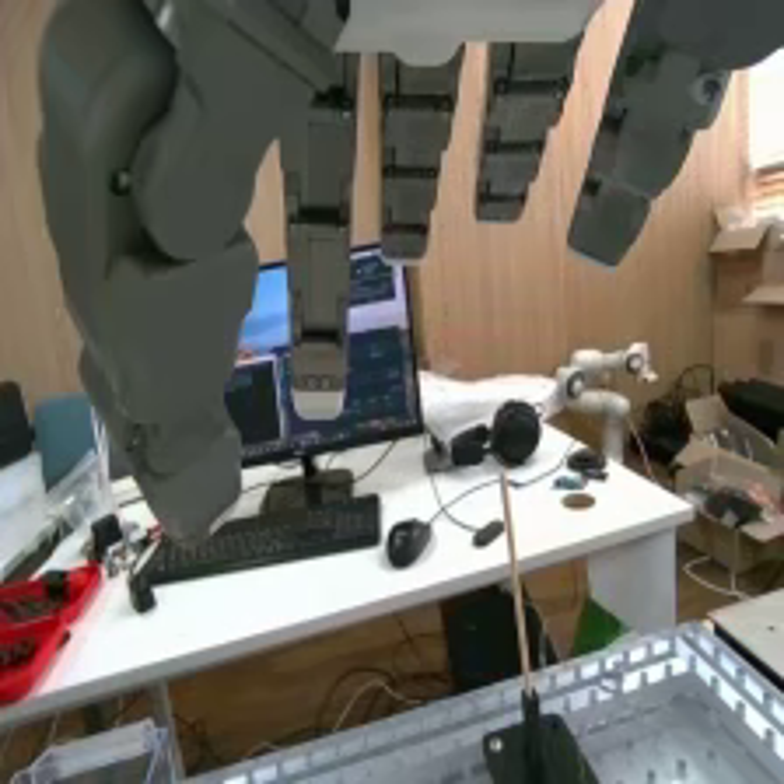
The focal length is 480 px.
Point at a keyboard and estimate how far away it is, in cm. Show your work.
Pixel: (292, 533)
Endpoints: (146, 561), (380, 520)
Span in pixels = sqrt((380 - 146)^2 + (561 - 520)^2) = 238 px
Physical span ≈ 43.1 cm
Depth = focal length * physical span / span in pixels = 480 * 43.1 / 238 = 86.9 cm
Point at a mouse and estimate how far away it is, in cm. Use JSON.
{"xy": [407, 544], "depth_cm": 76.8}
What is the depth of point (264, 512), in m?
1.000
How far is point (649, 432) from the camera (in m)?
2.967
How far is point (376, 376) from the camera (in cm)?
102.2
